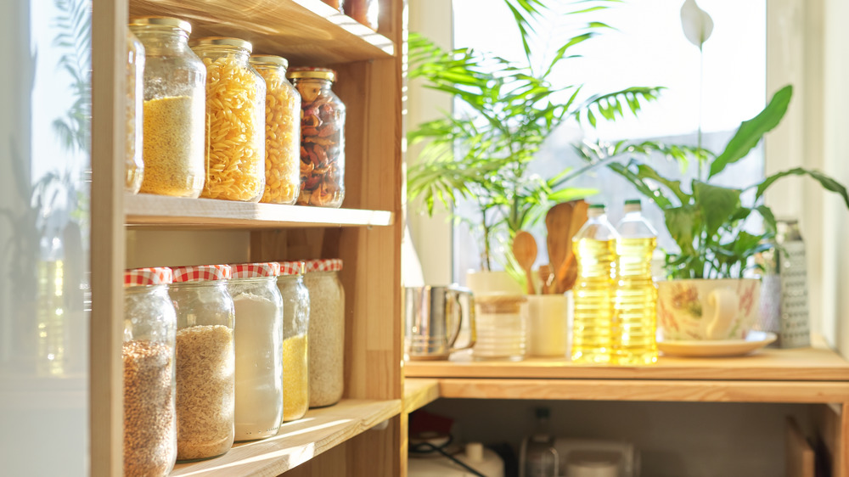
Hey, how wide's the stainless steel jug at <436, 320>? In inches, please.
4.7 in
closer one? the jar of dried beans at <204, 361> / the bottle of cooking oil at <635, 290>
the jar of dried beans
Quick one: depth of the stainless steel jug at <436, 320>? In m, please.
1.751 m
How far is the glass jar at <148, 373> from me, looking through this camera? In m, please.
1.125 m
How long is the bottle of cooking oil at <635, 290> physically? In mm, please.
236 mm
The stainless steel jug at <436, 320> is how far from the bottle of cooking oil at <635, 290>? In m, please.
0.289 m
